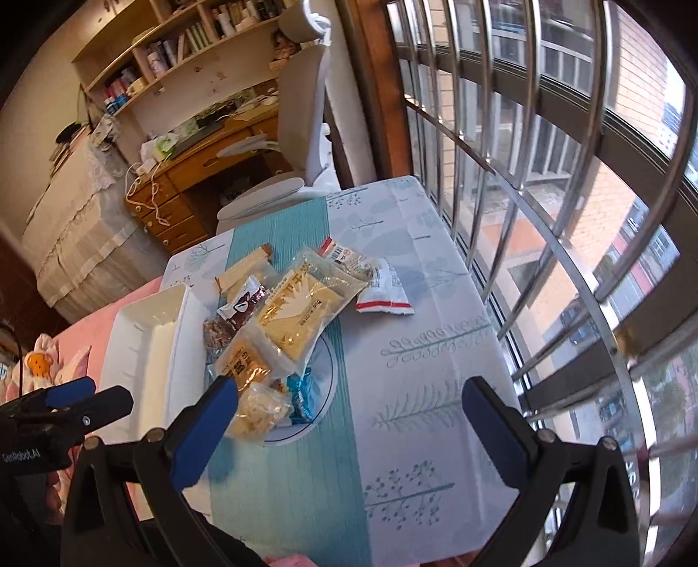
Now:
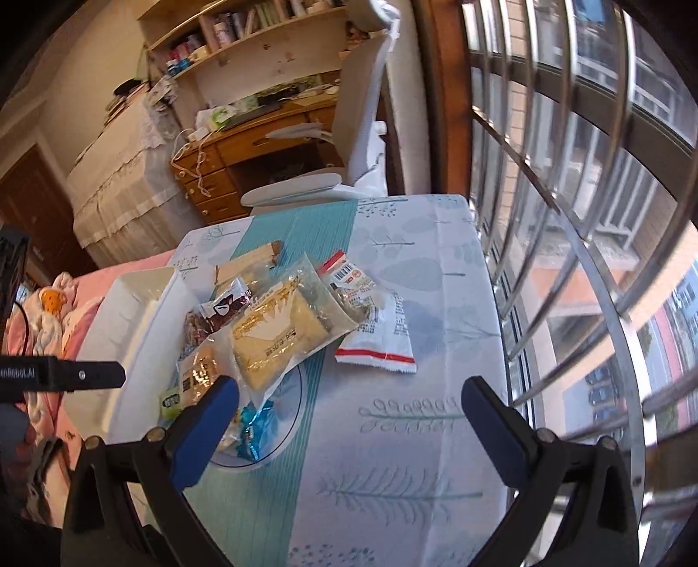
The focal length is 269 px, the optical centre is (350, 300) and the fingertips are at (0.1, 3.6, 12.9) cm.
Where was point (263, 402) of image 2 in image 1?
[304, 369]
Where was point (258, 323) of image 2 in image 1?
[282, 306]
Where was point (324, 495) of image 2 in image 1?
[377, 428]
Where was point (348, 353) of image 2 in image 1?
[365, 305]
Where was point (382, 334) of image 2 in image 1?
[385, 287]
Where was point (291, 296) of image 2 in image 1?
[305, 278]
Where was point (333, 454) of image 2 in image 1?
[372, 393]
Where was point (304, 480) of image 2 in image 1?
[356, 422]
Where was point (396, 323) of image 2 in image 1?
[392, 277]
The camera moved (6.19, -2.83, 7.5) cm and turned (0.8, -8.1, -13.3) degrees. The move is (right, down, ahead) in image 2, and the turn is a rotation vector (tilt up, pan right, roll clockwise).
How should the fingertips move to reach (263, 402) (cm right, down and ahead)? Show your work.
Match in image 1: (304, 369)
Lens distortion: too large to triangulate
Estimated depth: about 25.8 cm
Right of the camera: about -9.2 cm
Down from the camera: about 10.8 cm
Offset = (right, down, depth) - fingertips = (-9.2, 10.8, 25.8) - (0.1, 3.6, 12.9) = (-9.3, 7.2, 12.9) cm
Between the fingers? no
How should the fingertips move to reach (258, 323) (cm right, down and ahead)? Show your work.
Match in image 1: (282, 306)
Lens distortion: small
With the camera's turn undone = (282, 306) rotated by (-0.8, 8.1, 13.3) degrees = (321, 298)
Disparity in x = 321 - 258 = 63 px
Pixels from centre = 321 - 350 = -29 px
Depth = (focal length * move right - pixels from centre * move ahead) / disparity = (269 * 6.19 - (-29) * 7.5) / 63 = (1665.11 - (-217.5)) / 63 = 1882.61 / 63 = 29.9 cm
Right of the camera: about -10.7 cm
Down from the camera: about 2.6 cm
Offset = (right, down, depth) - fingertips = (-10.7, 2.6, 29.9) - (0.1, 3.6, 12.9) = (-10.8, -1.0, 17.0) cm
Between the fingers? no
